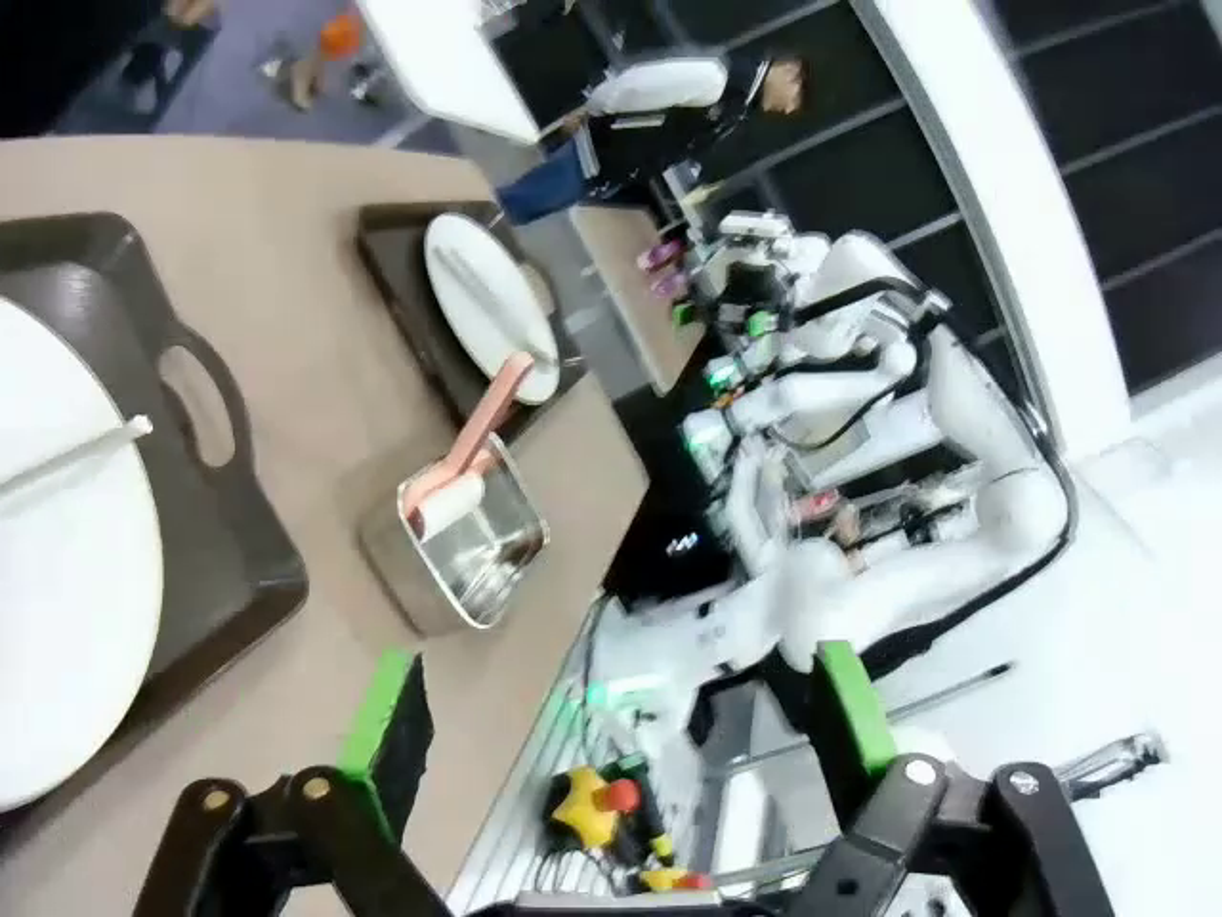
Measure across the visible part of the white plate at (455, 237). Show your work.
True size ≈ 26.3 cm
Edge pixels: (439, 216), (544, 400)
Size in the image = √((544 − 439)² + (400 − 216)²) = 212 px
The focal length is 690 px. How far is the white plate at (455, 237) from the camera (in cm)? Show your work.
Distance = focal length × true size / size in the image = 690 × 26.3 / 212 = 85.6 cm
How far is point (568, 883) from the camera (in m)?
0.74
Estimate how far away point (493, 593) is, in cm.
57.0
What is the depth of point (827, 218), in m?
3.84
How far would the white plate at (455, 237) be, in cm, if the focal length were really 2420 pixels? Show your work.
Distance = focal length × true size / size in the image = 2420 × 26.3 / 212 = 300.2 cm
